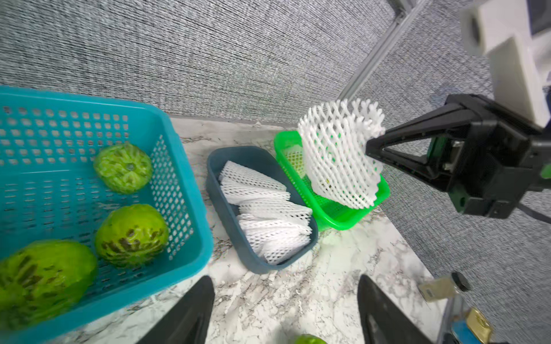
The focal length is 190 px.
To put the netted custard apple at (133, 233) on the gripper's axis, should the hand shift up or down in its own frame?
down
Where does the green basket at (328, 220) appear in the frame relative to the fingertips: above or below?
above
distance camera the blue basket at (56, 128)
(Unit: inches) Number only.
9.9
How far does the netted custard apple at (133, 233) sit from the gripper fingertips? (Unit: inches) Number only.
8.2
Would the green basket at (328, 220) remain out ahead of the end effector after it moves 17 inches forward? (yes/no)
no
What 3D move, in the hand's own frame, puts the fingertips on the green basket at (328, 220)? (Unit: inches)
right: 3.5, down: 6.0, forward: 9.1
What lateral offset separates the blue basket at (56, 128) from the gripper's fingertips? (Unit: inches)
left: 11.6
